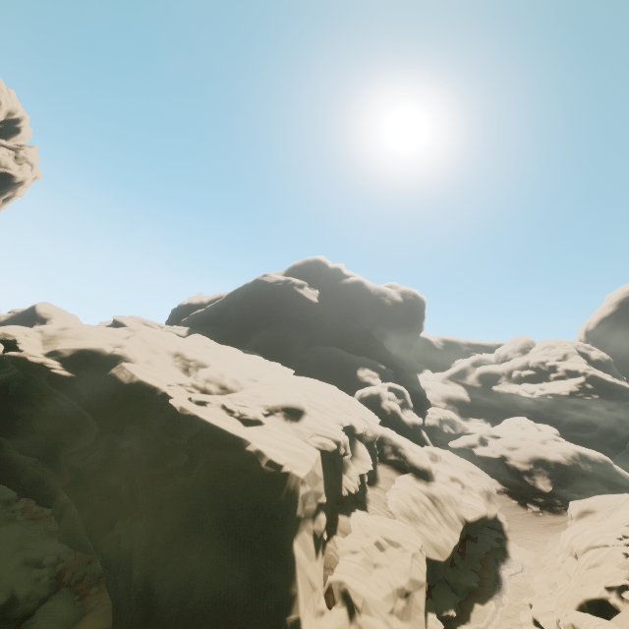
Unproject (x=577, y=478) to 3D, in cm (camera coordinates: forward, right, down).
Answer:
(3719, 3109, 1935)

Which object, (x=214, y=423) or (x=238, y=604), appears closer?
(x=238, y=604)

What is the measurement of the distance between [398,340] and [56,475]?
58.1m

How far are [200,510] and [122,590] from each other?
4.16 m

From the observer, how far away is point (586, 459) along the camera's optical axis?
39.0 m

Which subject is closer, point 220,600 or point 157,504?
point 220,600

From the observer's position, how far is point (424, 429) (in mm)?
39906

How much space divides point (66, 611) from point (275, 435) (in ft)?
42.8

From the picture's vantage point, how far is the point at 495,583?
2195 centimetres

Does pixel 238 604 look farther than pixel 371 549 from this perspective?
No

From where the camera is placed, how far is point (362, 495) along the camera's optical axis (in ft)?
69.9

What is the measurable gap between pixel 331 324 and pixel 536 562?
42.7 m

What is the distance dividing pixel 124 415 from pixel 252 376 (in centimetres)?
964

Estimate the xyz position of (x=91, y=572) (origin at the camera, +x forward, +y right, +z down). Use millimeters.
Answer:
(17453, -12354, 14317)

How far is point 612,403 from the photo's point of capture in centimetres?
5731

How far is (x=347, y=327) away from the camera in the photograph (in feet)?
203

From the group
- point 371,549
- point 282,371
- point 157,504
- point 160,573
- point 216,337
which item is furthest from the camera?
point 216,337

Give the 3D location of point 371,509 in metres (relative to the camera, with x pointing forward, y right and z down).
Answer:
(20.69, 3.72, 12.83)

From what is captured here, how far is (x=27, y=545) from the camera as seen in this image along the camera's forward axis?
806 inches

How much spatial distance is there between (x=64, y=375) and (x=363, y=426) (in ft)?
69.7

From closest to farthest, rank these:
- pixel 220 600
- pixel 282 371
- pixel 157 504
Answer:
pixel 220 600 < pixel 157 504 < pixel 282 371

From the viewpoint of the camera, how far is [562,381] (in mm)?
57781

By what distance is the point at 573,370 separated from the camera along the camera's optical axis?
2281 inches
